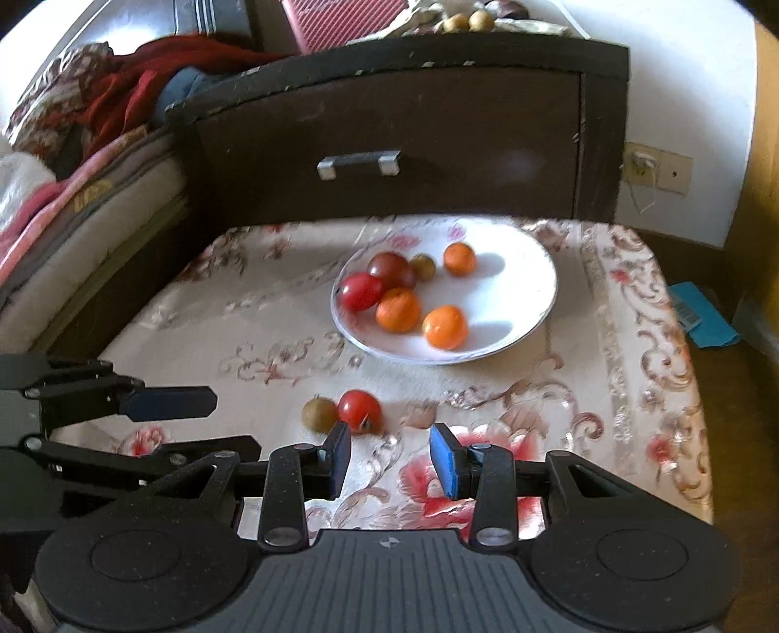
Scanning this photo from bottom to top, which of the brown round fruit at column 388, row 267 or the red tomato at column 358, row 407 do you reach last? The brown round fruit.
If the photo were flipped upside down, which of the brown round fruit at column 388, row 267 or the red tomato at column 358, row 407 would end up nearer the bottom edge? The brown round fruit.
